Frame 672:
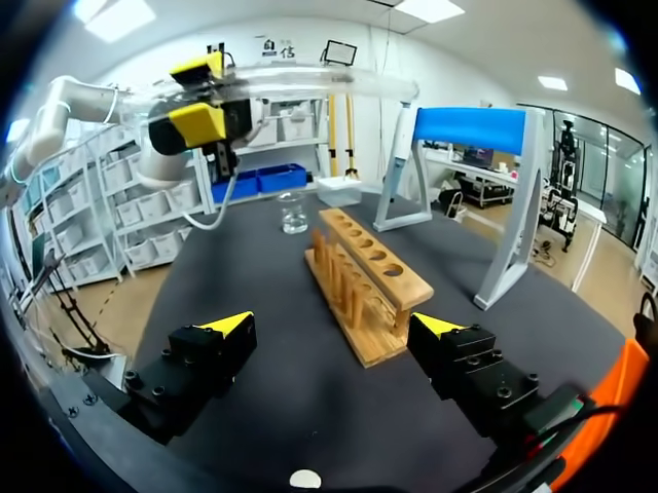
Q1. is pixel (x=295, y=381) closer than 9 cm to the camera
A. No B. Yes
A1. A

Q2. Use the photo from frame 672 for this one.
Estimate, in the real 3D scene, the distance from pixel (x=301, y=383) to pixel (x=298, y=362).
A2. 2.8 cm

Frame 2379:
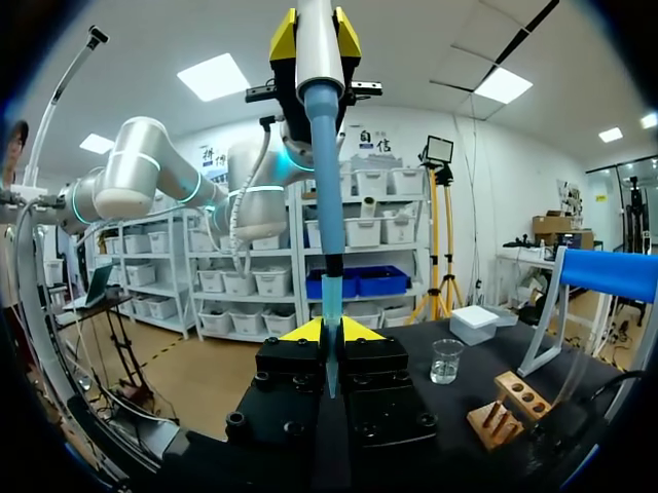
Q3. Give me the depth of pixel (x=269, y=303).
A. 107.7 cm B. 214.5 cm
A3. B

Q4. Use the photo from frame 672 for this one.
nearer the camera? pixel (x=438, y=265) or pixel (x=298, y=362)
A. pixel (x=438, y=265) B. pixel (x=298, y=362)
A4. B

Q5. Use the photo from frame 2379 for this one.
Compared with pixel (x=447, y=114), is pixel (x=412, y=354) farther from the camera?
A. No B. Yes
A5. A

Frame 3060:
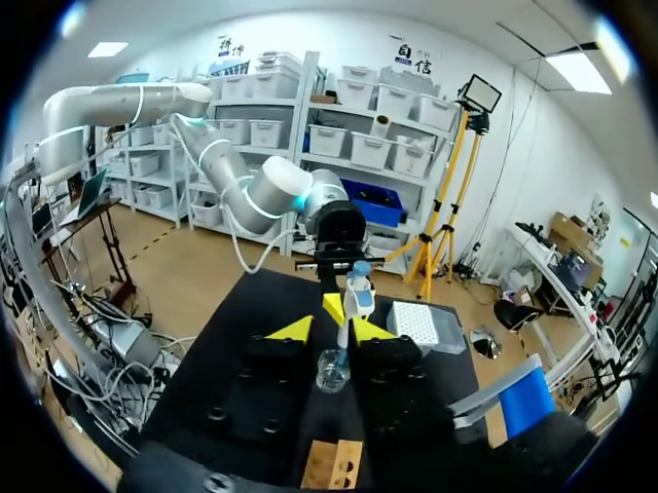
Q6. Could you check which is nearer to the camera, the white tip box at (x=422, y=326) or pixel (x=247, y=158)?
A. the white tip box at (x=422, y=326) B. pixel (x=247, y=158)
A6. A

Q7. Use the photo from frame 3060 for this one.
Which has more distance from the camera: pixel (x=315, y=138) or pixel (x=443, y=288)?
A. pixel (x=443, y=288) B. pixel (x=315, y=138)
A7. A

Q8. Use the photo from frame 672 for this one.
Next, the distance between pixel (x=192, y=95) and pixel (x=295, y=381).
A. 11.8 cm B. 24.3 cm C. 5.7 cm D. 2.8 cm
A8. B

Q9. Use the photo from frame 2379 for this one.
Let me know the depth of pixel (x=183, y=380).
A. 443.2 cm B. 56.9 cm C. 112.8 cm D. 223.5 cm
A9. C

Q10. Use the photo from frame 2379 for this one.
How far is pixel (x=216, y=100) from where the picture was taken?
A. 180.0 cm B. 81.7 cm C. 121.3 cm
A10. A

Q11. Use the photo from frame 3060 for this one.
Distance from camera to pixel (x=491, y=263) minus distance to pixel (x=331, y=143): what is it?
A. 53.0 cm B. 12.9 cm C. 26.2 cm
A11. A

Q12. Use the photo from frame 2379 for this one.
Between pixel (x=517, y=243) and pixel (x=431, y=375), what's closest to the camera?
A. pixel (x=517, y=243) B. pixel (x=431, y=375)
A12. B

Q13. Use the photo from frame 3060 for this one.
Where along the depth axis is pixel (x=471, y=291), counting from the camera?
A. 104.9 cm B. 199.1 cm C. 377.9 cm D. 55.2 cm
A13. B

